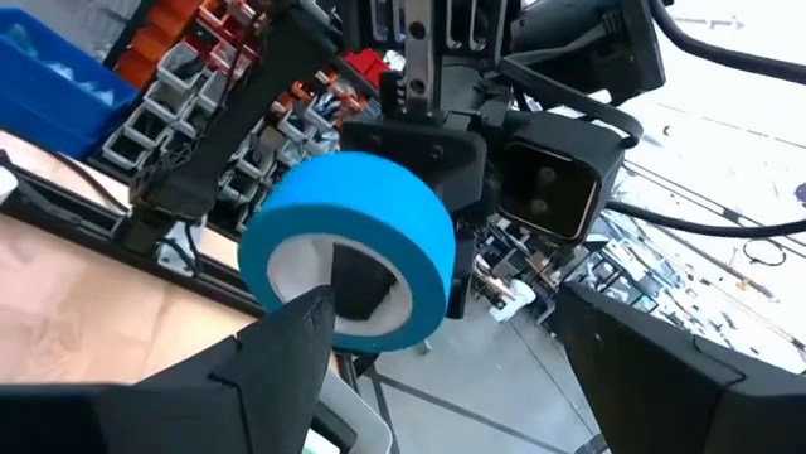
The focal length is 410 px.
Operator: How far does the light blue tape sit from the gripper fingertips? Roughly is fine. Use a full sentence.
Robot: The light blue tape sits 3 cm from the gripper's fingertips.
